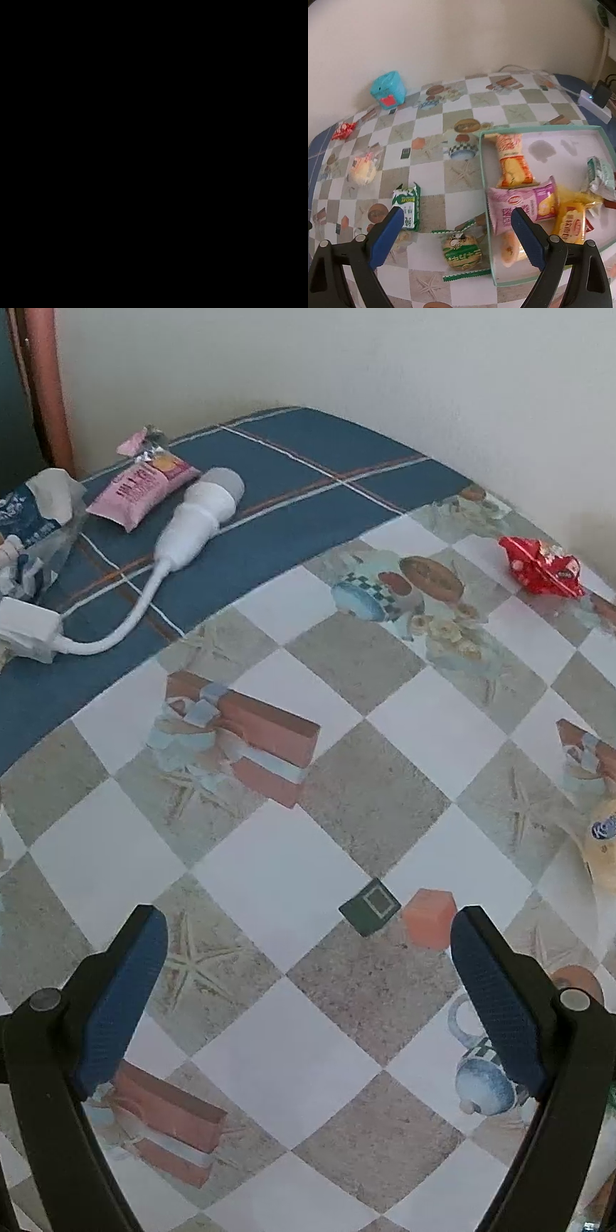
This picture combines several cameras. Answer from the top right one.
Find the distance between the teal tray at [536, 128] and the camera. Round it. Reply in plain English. Relative to the camera, the teal tray at [536, 128] sits at a depth of 0.24 meters.
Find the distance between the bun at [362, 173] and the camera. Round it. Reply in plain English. Relative to the camera, the bun at [362, 173] sits at a depth of 0.22 meters.
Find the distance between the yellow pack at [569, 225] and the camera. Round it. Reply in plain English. Relative to the camera, the yellow pack at [569, 225] sits at a depth of 0.12 meters.
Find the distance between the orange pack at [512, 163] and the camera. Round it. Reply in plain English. Relative to the camera, the orange pack at [512, 163] sits at a depth of 0.19 meters.
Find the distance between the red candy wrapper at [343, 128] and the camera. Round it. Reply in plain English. Relative to the camera, the red candy wrapper at [343, 128] sits at a depth of 0.33 meters.
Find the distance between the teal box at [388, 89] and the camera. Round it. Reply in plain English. Relative to the camera, the teal box at [388, 89] sits at a depth of 0.32 meters.
